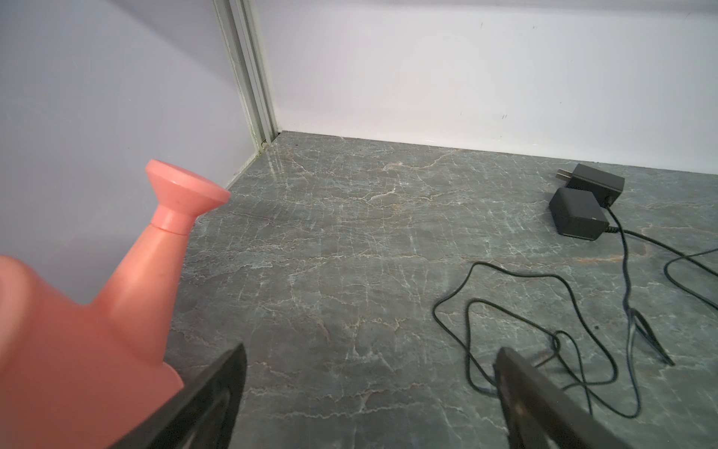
<question>Would the black plug seen at (604,184) remain out ahead of the end effector after it moves 50 cm forward?</question>
<answer>No</answer>
<question>sideways offset the black plug seen at (604,184) vs gripper</question>
<answer>27.8 cm right</answer>
